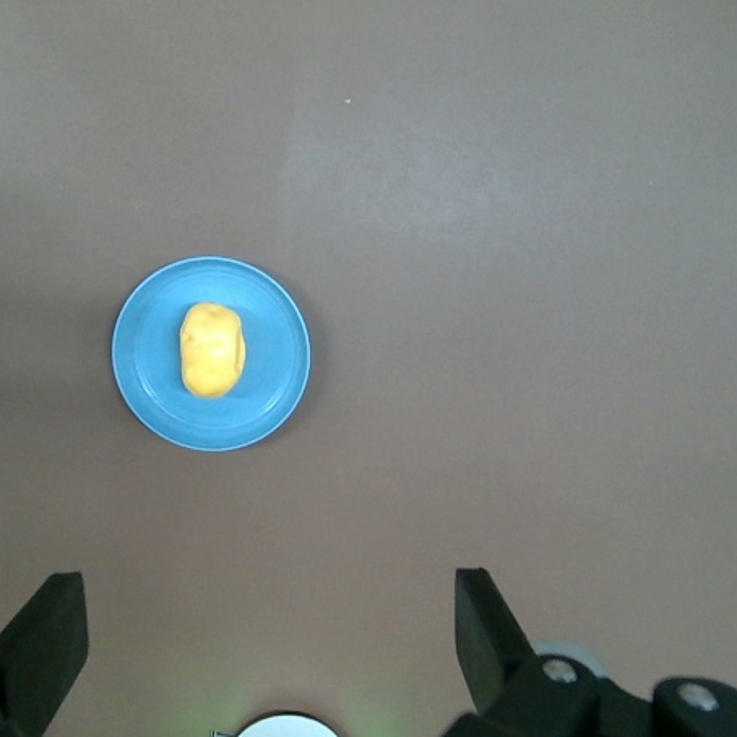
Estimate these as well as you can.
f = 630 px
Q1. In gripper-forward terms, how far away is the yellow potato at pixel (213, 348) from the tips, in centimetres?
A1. about 44.0 centimetres

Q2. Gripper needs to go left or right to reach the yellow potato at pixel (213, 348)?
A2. left

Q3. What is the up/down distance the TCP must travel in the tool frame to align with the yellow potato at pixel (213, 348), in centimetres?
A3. up 1.2 centimetres

